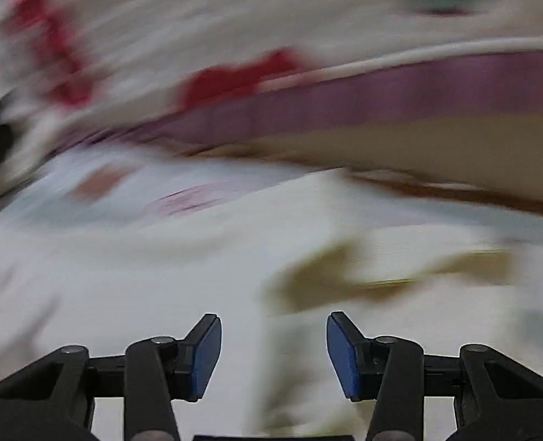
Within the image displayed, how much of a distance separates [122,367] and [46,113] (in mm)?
617

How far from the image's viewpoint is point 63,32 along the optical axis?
462mm

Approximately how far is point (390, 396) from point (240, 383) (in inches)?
6.83

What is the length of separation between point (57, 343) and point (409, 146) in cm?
33.7

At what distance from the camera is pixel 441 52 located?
271mm

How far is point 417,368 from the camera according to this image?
8.0cm

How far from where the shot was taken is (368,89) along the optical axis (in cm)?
32.5

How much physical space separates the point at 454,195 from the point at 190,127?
298 mm

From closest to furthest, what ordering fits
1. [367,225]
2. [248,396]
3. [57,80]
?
[248,396] < [367,225] < [57,80]

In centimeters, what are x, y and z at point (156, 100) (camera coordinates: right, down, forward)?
(-13.8, -14.4, 46.4)

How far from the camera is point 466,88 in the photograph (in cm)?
27.5

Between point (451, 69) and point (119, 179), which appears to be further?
point (119, 179)

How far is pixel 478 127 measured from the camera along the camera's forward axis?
291mm

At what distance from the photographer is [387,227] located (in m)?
0.327

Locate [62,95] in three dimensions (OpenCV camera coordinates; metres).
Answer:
(-0.327, -0.197, 0.561)

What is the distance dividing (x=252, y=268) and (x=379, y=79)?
0.182 m

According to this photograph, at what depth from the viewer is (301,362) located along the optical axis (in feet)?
0.744

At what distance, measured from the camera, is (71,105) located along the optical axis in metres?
0.563

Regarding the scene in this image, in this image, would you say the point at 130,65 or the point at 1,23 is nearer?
the point at 130,65

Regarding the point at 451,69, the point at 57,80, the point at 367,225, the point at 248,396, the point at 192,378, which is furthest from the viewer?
the point at 57,80

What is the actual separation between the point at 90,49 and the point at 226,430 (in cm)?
47.4

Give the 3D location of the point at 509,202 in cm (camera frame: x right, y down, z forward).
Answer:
(21.2, -1.7, 32.2)

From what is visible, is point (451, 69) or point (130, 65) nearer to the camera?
point (451, 69)
